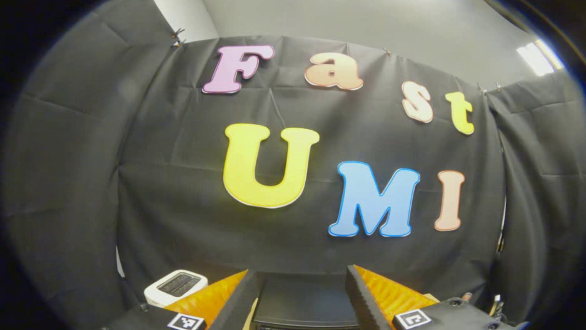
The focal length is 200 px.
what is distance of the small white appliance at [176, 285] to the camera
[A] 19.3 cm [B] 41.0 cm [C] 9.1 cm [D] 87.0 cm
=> [B]
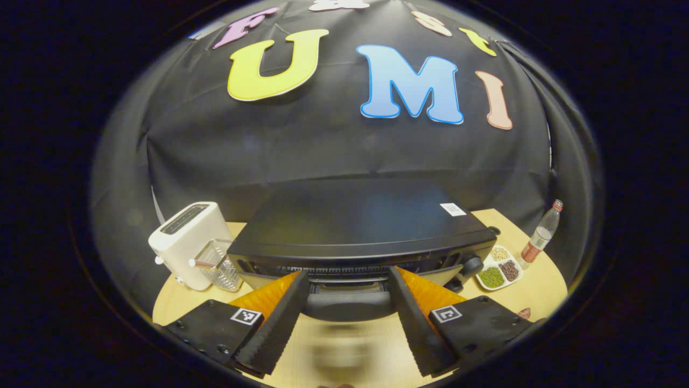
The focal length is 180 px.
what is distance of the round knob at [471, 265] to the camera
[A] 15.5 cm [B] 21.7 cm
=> [A]
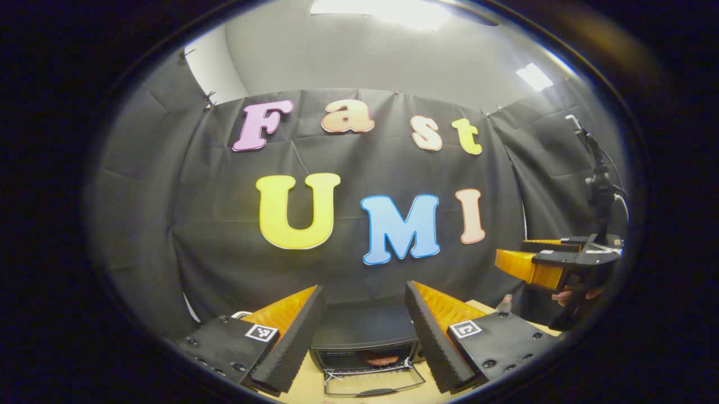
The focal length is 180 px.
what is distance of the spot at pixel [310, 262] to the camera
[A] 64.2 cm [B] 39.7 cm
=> [A]
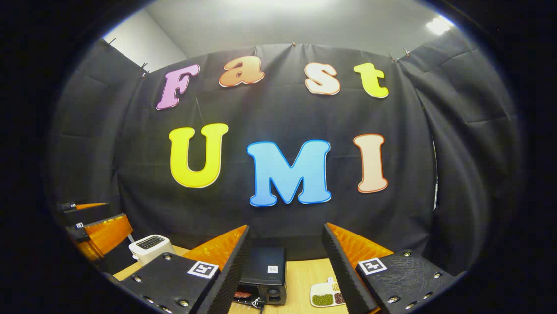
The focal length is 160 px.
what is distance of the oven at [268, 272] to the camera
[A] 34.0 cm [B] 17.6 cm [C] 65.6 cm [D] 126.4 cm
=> [A]
